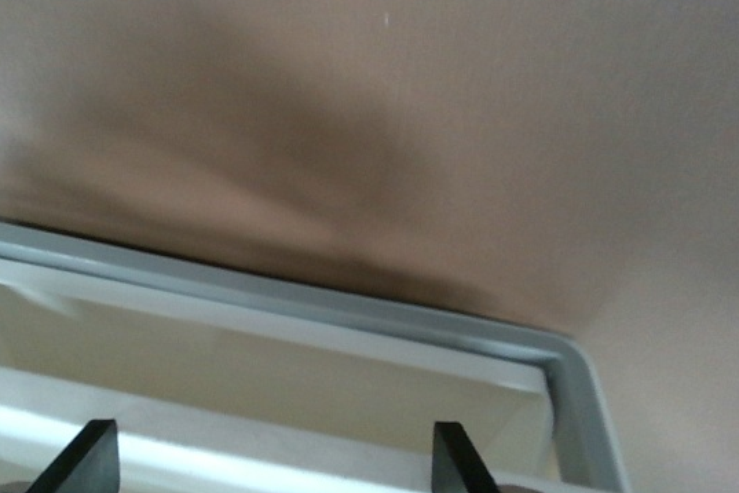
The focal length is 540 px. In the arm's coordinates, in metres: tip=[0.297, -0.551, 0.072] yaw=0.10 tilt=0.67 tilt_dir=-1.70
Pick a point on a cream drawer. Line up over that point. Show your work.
Cream drawer: at (248, 368)
Spot straight below the gripper: (275, 451)
Error right in the picture ≈ -0.025 m
Error up in the picture ≈ -0.035 m (measured parallel to the ground, though from here the point appears above the landing spot)
Picture right, in the arm's axes = (cos(yaw), sin(yaw)) = (cos(0.10), sin(0.10)) = (0.995, 0.100)
Picture up, in the arm's axes = (-sin(yaw), cos(yaw)) = (-0.100, 0.995)
Move = error right × picture right + error up × picture up = -0.025 × (0.995, 0.100) + (-0.035) × (-0.100, 0.995) = (-0.021, -0.037) m
New position = tip + move = (0.297, -0.551) + (-0.021, -0.037) = (0.276, -0.588) m
Distance to move = √((-0.021)² + (-0.037)²) = 0.043 m
Lined up already (within 0.02 m)? 0.043 ≥ 0.02, so no
